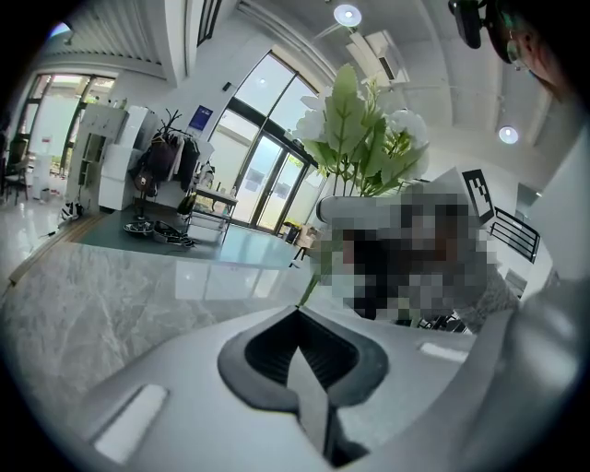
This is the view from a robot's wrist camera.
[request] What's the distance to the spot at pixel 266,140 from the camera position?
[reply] 290.2 centimeters.
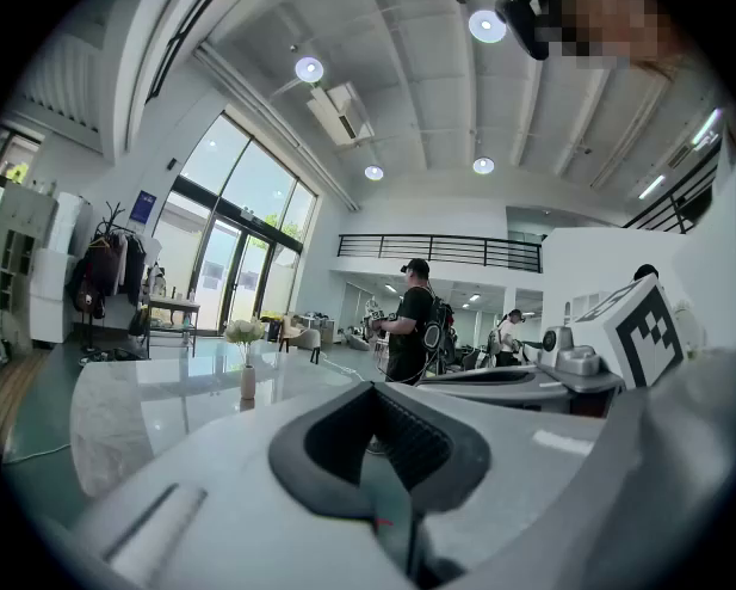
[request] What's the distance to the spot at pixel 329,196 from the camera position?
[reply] 513.2 centimeters.
